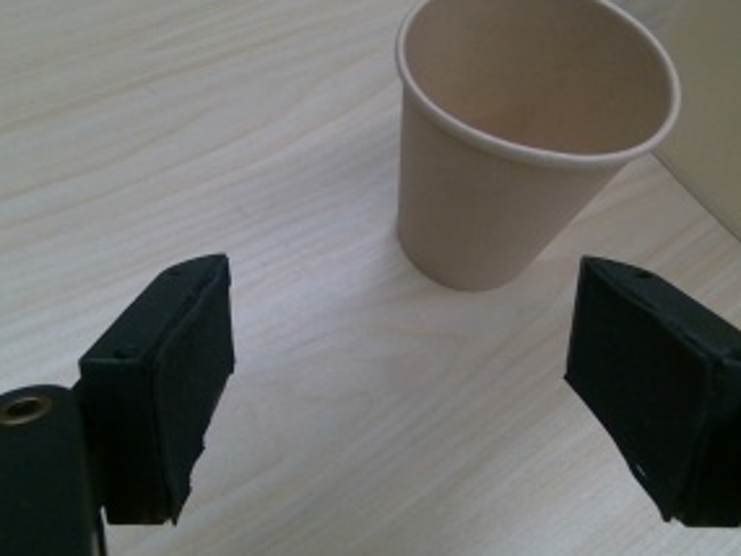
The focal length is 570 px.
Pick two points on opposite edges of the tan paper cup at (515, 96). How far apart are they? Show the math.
Actual size ≈ 8.5 cm
Edge pixels: (399, 206), (611, 6)
Apparent size = sqrt((611 - 399)^2 + (206 - 6)^2) = 291 px
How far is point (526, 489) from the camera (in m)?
0.17
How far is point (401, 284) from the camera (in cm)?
20.5
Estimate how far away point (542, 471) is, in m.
0.17
